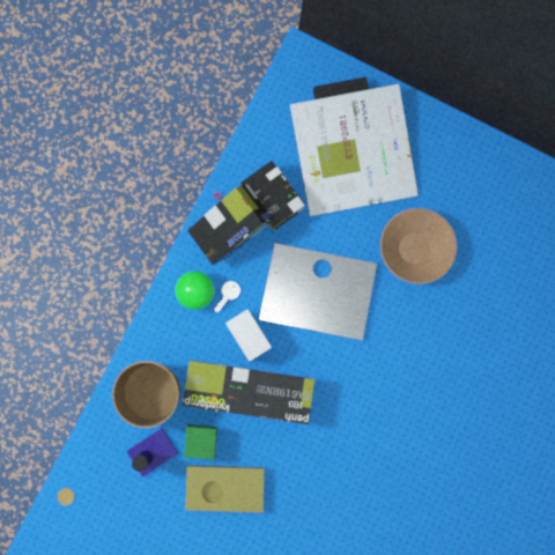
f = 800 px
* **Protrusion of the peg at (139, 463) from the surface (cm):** 6
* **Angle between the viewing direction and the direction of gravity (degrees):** 6
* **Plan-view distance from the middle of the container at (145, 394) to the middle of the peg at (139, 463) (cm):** 9
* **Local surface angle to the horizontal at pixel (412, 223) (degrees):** 42
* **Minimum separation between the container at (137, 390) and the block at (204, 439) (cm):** 3
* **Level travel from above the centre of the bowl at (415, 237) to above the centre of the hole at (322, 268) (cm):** 14
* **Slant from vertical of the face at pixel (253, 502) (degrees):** 90
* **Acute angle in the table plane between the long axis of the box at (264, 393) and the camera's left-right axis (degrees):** 8
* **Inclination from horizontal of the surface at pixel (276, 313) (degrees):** 0
